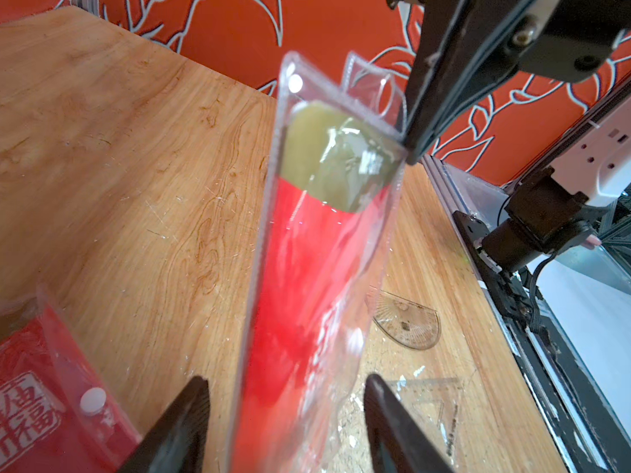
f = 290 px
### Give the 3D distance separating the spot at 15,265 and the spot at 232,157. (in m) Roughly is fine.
around 0.24 m

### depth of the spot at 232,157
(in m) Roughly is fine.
around 0.36 m

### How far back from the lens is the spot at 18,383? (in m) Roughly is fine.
around 0.14 m

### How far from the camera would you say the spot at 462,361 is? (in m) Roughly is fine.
around 0.32 m

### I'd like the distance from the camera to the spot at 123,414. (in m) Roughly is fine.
around 0.16 m

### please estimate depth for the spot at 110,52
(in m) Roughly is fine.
around 0.39 m

